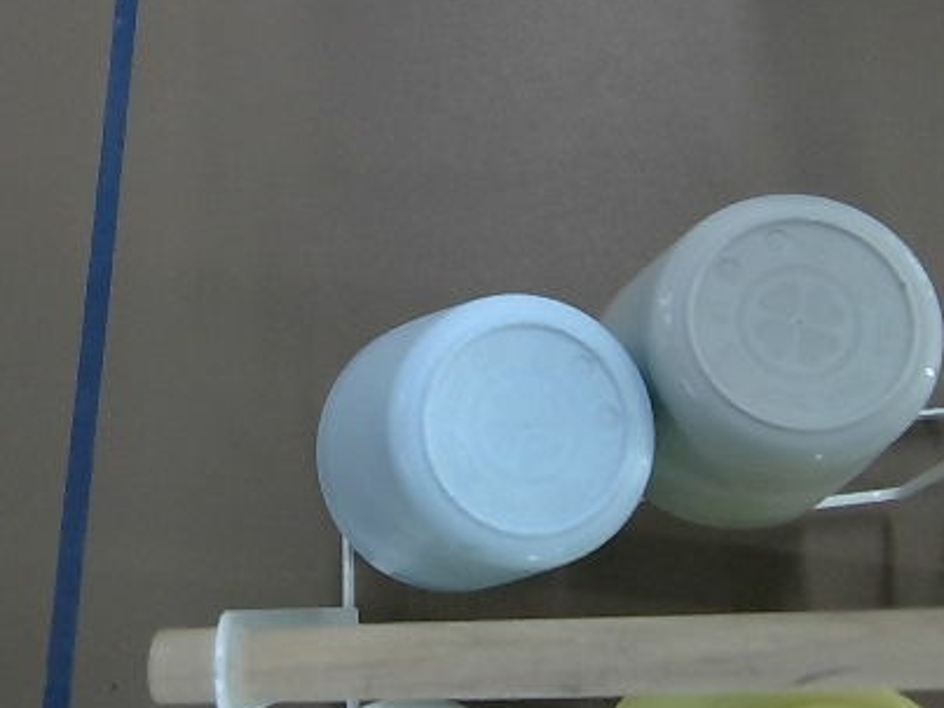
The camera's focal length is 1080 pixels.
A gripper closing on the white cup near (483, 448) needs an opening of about 0.056 meters.
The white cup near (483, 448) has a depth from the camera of 0.222 meters.
